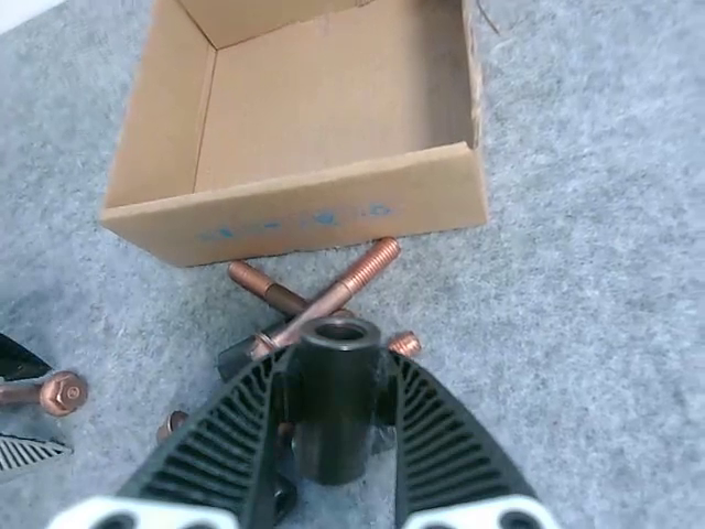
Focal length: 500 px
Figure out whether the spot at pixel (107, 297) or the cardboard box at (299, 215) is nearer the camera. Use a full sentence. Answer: Comparing how far the cardboard box at (299, 215) and the spot at pixel (107, 297) are from the camera, the nearer is the cardboard box at (299, 215).
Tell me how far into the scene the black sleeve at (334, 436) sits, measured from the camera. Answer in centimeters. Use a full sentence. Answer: In camera coordinates, the black sleeve at (334, 436) has a depth of 11.7 centimeters.
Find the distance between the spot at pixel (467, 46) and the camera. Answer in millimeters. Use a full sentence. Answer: The z-distance from the camera to the spot at pixel (467, 46) is 177 millimeters.
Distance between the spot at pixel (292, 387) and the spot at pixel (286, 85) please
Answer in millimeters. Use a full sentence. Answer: The distance separating the spot at pixel (292, 387) and the spot at pixel (286, 85) is roughly 201 millimeters.
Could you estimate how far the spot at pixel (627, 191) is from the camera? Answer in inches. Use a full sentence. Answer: The spot at pixel (627, 191) lies at roughly 7.4 inches from the camera.
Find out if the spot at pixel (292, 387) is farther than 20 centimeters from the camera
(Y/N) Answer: N.
